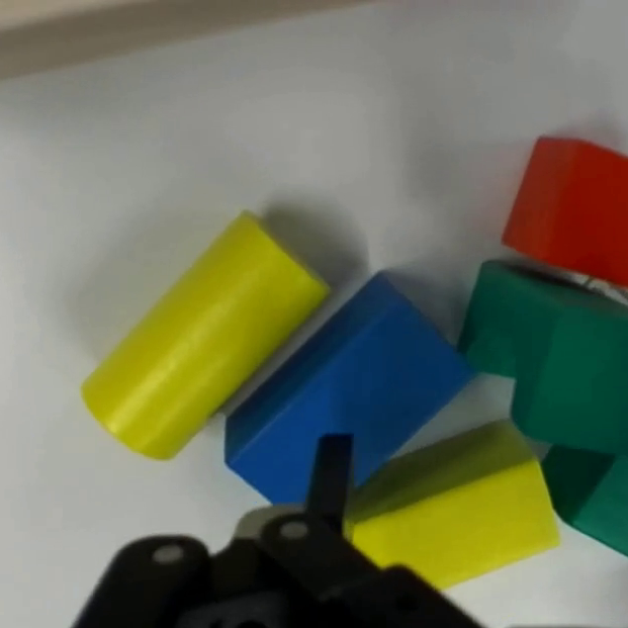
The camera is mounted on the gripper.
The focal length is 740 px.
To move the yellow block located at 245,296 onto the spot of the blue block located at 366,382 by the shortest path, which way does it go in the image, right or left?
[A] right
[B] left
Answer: A
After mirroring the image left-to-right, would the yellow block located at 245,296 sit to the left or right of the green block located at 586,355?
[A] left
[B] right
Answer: B
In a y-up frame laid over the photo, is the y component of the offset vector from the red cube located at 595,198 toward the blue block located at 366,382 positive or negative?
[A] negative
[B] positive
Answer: A
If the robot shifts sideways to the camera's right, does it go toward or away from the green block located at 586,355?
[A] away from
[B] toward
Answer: B
